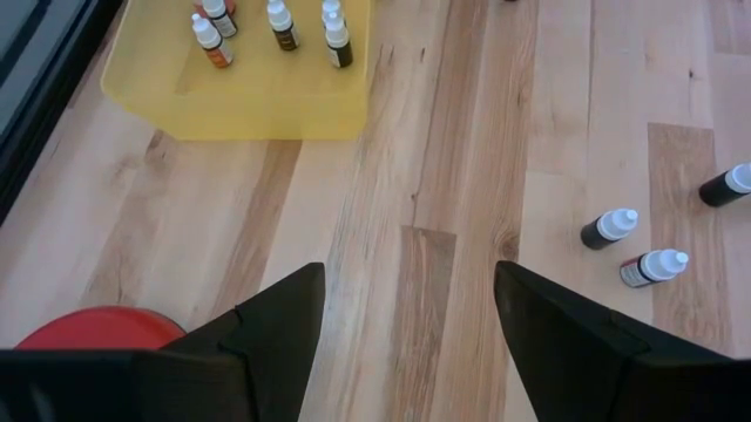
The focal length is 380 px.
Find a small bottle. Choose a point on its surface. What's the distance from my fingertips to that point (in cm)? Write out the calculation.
Where the fingertips would meet: pixel (413, 281), depth ≈ 11.0 cm
Small bottle: pixel (655, 267), depth ≈ 22.0 cm
Ahead = object depth - fingertip depth = 22.0 - 11.0 = 11.0 cm
Right of the fingertips ≈ 15.2 cm
Down from the fingertips ≈ 1.2 cm
Distance = √(ahead² + right² + down²) = √(11.0² + 15.2² + 1.2²) = 18.8 cm
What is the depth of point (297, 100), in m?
0.250
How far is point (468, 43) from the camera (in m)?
0.326
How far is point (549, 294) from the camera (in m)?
0.081
